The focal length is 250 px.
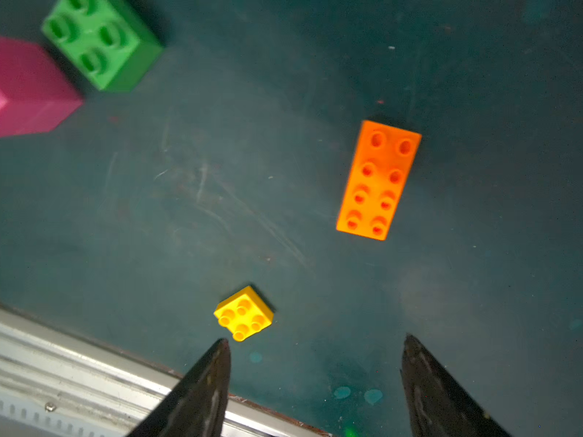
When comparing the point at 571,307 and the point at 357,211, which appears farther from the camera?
the point at 571,307

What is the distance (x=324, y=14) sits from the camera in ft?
0.410

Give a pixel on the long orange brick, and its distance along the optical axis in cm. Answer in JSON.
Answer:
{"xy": [378, 179], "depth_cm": 13.9}

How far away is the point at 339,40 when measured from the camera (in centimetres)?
12.9

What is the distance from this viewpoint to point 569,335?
18.2 cm

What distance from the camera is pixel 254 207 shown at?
0.167 metres

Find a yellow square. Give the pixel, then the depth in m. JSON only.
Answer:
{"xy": [243, 314], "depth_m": 0.187}

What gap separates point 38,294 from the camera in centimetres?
21.3

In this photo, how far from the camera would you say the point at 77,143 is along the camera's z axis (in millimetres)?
164

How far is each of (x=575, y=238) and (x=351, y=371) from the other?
19.0cm

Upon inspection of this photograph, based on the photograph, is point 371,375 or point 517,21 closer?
point 517,21

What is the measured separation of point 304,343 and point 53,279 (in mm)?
206

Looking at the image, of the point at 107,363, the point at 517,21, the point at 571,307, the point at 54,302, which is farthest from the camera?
the point at 107,363

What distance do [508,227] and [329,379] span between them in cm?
18.3

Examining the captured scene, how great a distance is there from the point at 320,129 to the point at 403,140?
48 mm

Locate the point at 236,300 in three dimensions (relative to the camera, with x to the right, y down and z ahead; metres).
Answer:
(-0.041, 0.057, 0.187)

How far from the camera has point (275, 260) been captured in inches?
7.12

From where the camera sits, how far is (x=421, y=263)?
6.72 inches

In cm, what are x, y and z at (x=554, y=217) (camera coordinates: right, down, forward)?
(17.3, 0.0, 15.1)
